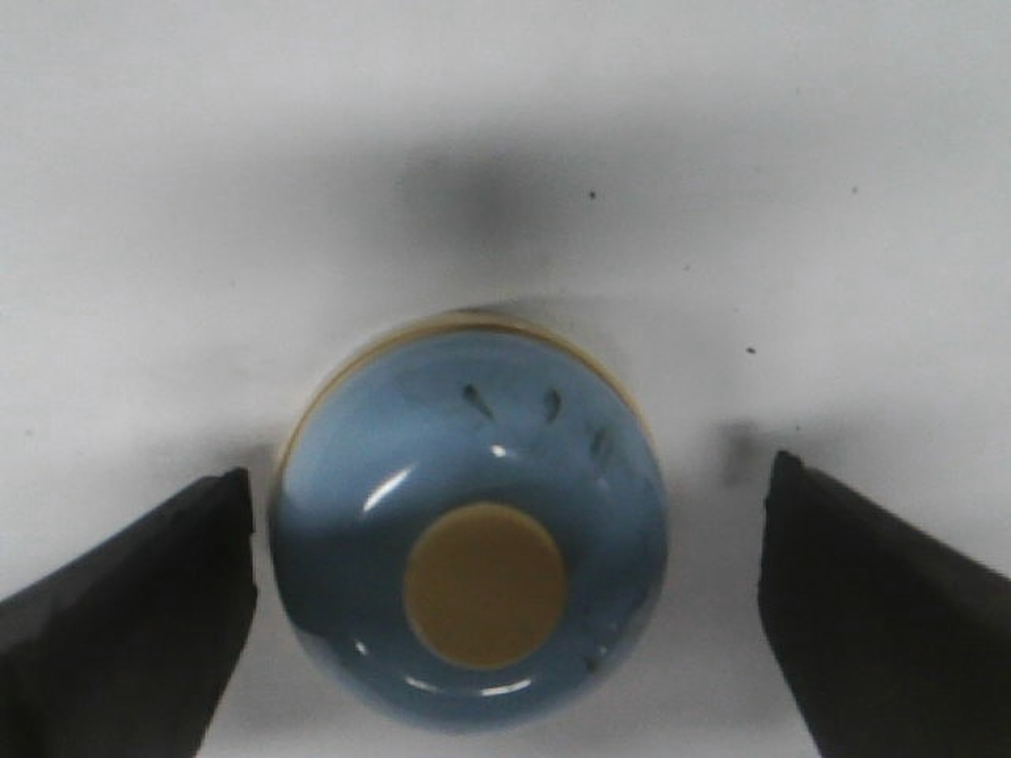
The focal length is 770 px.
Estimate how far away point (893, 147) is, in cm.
14.2
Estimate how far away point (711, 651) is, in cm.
14.3
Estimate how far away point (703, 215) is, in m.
0.139
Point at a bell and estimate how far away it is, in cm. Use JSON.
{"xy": [469, 545], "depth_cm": 9.6}
